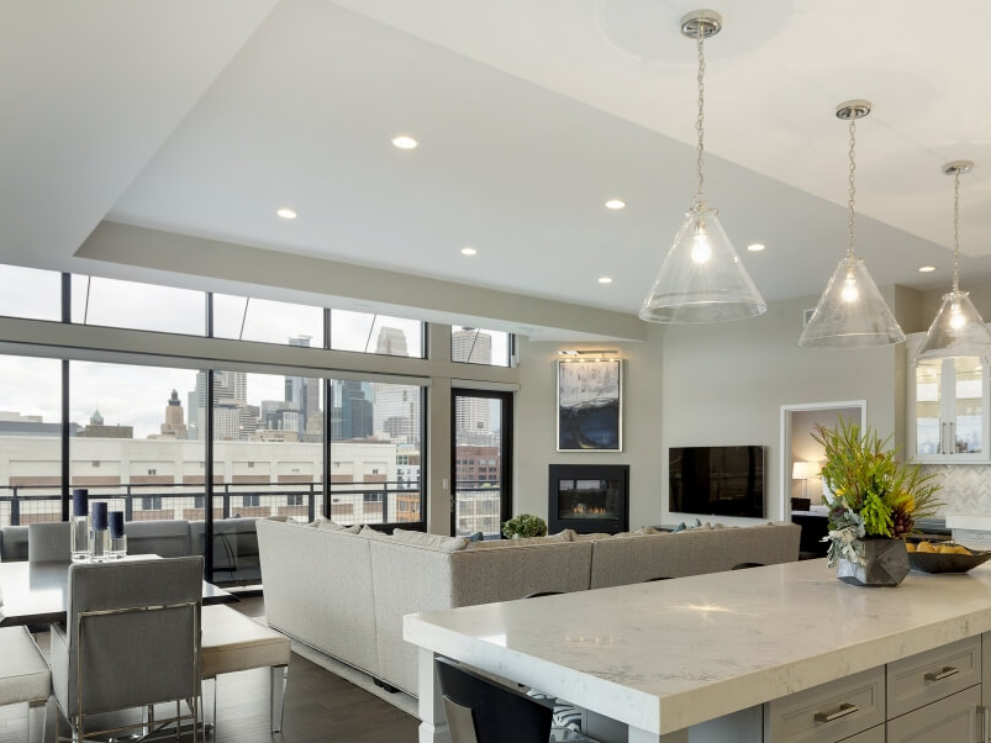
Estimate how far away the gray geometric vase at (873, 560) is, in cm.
254.7
